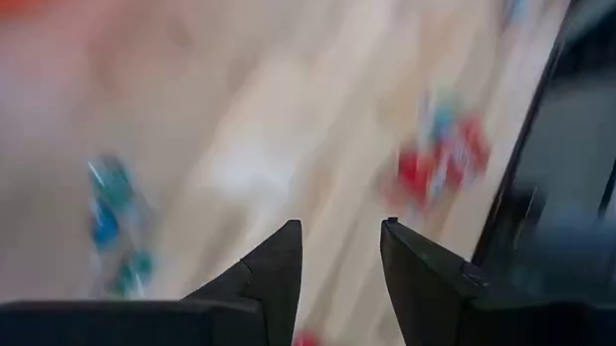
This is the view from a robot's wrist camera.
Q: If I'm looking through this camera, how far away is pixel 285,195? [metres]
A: approximately 0.344 metres
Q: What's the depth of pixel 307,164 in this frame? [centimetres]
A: approximately 35.4 centimetres
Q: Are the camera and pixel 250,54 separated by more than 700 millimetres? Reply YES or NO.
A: NO
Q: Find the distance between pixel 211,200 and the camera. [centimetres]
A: approximately 31.7 centimetres
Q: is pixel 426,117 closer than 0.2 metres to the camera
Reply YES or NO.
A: NO
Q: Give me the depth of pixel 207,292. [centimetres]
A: approximately 6.1 centimetres
